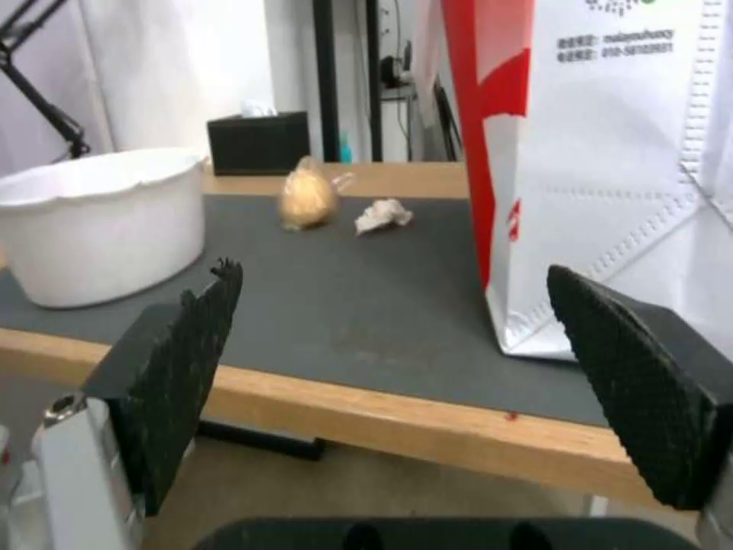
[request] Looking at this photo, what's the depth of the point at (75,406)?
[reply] 7.0 centimeters
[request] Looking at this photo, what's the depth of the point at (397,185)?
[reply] 71.0 centimeters
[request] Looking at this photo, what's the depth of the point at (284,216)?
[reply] 53.5 centimeters
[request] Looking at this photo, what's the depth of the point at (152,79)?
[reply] 102.4 centimeters
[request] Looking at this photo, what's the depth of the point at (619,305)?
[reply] 9.4 centimeters
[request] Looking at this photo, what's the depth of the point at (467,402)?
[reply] 25.7 centimeters
